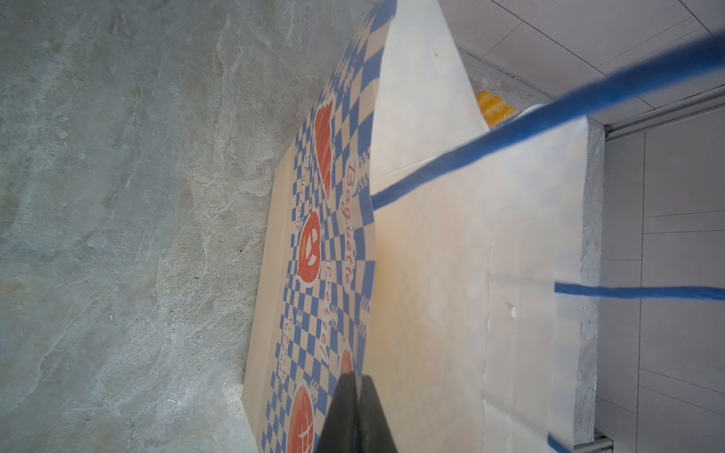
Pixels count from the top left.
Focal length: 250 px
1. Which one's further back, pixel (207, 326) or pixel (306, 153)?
Pixel (207, 326) is further.
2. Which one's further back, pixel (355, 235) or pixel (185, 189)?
Pixel (185, 189) is further.
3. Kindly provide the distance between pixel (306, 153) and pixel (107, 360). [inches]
Somewhere around 12.3 inches.
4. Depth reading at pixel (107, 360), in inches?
10.7 inches or so.
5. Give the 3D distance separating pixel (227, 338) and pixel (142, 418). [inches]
They're about 4.4 inches apart.
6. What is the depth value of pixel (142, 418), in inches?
11.1 inches or so.
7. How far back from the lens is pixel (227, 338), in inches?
12.4 inches.
